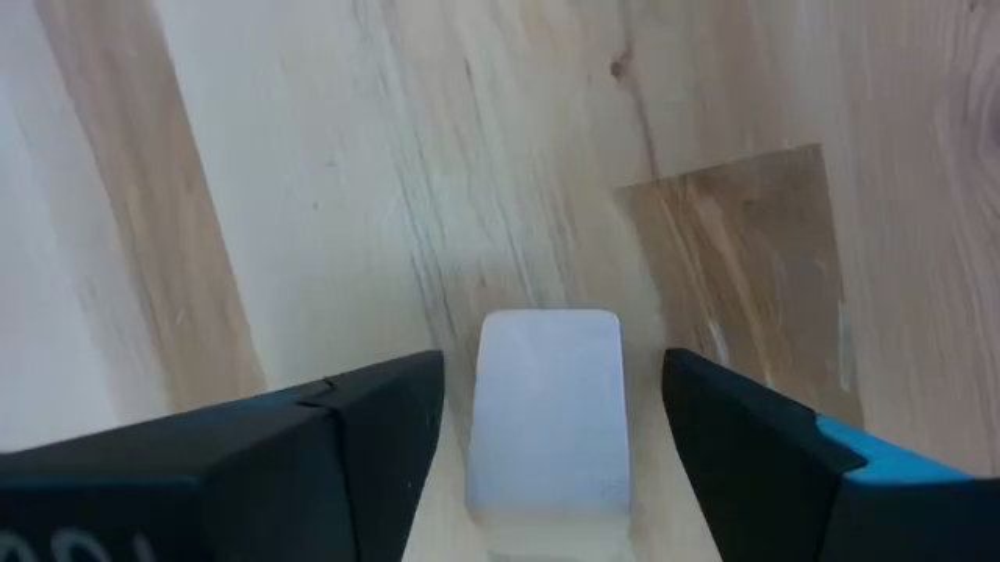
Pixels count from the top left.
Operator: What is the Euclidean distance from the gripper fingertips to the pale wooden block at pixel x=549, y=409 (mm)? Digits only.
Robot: 16
